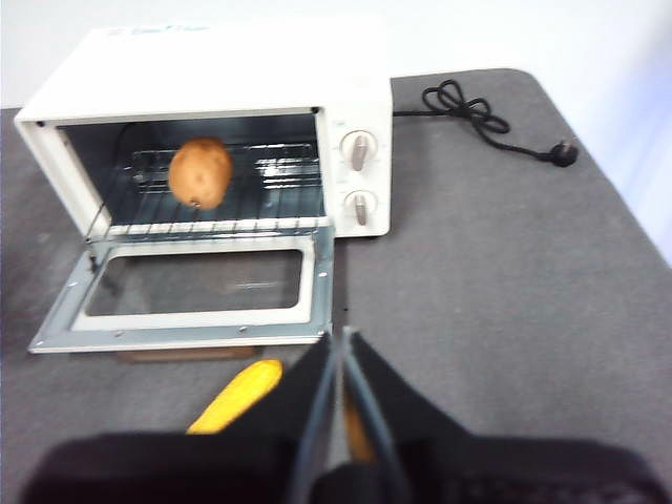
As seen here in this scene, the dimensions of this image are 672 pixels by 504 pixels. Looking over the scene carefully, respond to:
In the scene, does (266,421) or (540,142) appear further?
(540,142)

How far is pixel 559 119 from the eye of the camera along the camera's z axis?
76.3 cm

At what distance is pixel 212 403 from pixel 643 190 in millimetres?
1102

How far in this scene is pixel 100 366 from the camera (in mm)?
489

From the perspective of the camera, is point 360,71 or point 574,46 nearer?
point 360,71

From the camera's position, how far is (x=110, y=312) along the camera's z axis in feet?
1.763

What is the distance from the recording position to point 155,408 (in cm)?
45.4

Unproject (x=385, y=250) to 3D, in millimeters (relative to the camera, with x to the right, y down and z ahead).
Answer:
(51, 0, 585)

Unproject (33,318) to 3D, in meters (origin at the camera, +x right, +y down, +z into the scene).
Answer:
(-0.351, 0.077, 0.536)

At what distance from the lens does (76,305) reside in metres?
0.493

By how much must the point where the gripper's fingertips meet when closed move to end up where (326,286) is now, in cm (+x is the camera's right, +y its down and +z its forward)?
(-2.0, 1.2, 36.5)

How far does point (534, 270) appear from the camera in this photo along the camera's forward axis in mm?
550

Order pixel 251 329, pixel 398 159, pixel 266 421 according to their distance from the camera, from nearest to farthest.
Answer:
pixel 266 421, pixel 251 329, pixel 398 159

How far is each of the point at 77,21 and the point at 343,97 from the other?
601 mm

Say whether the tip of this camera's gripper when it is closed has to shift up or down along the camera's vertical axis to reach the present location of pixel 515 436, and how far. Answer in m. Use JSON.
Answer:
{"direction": "down", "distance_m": 0.138}

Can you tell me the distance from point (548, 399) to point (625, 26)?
734mm

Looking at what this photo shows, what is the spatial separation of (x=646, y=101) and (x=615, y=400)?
755 millimetres

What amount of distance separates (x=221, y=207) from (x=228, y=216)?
0.023m

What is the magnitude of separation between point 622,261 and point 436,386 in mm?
280

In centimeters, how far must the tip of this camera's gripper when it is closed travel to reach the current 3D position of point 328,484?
9.5

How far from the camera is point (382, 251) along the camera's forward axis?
0.583m

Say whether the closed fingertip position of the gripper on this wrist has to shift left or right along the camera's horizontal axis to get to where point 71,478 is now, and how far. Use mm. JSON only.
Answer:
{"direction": "left", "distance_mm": 30}

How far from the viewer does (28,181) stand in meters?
0.715

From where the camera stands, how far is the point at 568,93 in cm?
93.2

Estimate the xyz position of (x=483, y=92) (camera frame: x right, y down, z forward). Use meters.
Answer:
(0.244, -0.277, 0.836)

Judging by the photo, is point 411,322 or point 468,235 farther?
point 468,235

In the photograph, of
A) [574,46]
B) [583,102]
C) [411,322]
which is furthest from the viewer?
[583,102]
